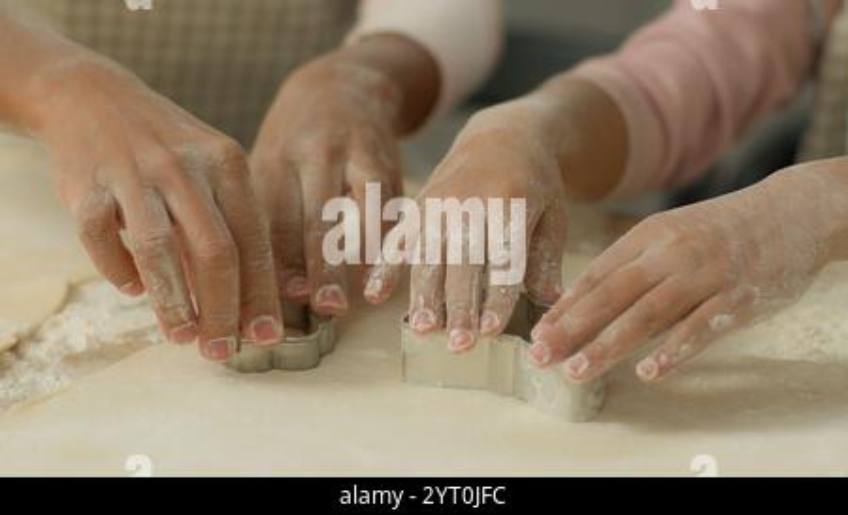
> what depth is the metal cookie cutter located at (502, 368) at
Answer in a sentence.
It's about 26.5 inches away.
